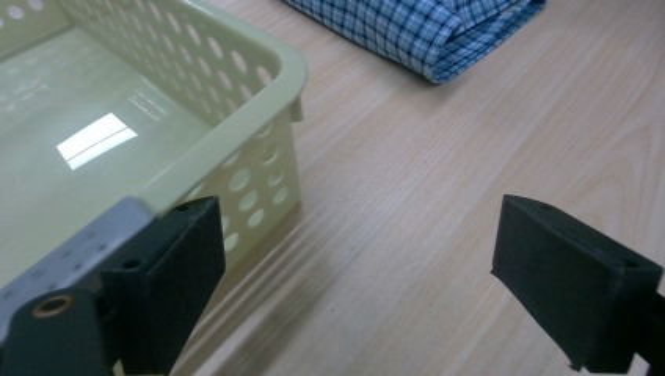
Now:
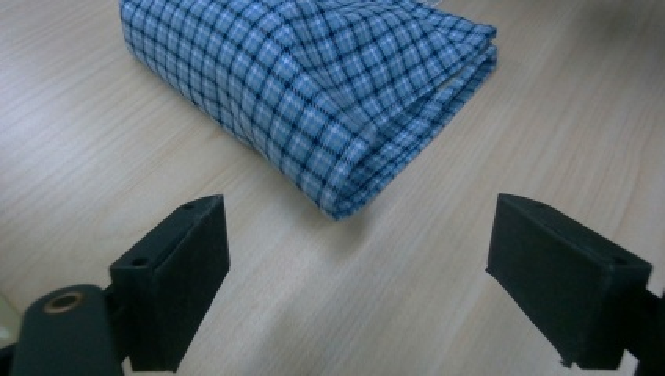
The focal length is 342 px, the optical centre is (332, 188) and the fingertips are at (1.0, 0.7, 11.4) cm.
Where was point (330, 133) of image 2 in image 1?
[437, 11]
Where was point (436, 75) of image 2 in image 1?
[501, 3]
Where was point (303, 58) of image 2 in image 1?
out of view
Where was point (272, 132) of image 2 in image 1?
[393, 16]
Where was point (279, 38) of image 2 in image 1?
out of view
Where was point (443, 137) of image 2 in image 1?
[503, 46]
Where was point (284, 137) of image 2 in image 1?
[403, 17]
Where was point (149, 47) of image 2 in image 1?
out of view
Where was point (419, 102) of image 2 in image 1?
[486, 22]
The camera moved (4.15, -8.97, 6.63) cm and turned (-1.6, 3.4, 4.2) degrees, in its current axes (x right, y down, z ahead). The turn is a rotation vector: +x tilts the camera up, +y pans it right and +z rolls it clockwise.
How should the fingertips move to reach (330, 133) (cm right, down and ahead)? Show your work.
In image 1: (437, 11)
Lens distortion: small
Without the rotation = (437, 11) rotated by (1.6, -3.4, -4.2) degrees = (403, -5)
Shift in y = -5 - 133 = -138 px
Pixels from centre = -5 - 188 = -193 px
Depth = (focal length * move down - pixels from centre * move ahead) / shift = (342 * (-8.97) - (-193) * 6.63) / (-138) = (-3067.74 - (-1279.59)) / (-138) = -1788.15 / (-138) = 13.0 cm
Right of the camera = (x - centre x) * depth / focal length = (330 - 332) * 13.0 / 342 = -0.1 cm
Down from the camera = (y - centre y) * depth / focal length = (133 - 188) * 13.0 / 342 = -2.1 cm
From the fingertips = (right, down, depth) - fingertips = (-0.1, -2.1, 13.0) - (1.0, 0.7, 11.4) = (-1.1, -2.8, 1.6) cm
Would closing now pinch that exact spot? no
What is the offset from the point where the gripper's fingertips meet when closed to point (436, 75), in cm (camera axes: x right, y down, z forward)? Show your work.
In image 1: (501, 3)
Lens distortion: small
Without the rotation = (501, 3) rotated by (1.6, -3.4, -4.2) degrees = (465, -16)
Shift in y = -16 - 75 = -91 px
Pixels from centre = -16 - 188 = -204 px
Depth = (focal length * move down - pixels from centre * move ahead) / shift = (342 * (-8.97) - (-204) * 6.63) / (-91) = (-3067.74 - (-1352.52)) / (-91) = -1715.22 / (-91) = 18.8 cm
Right of the camera = (x - centre x) * depth / focal length = (436 - 332) * 18.8 / 342 = 5.7 cm
Down from the camera = (y - centre y) * depth / focal length = (75 - 188) * 18.8 / 342 = -6.2 cm
From the fingertips = (right, down, depth) - fingertips = (5.7, -6.2, 18.8) - (1.0, 0.7, 11.4) = (4.7, -6.9, 7.4) cm
Would closing now pinch that exact spot? no
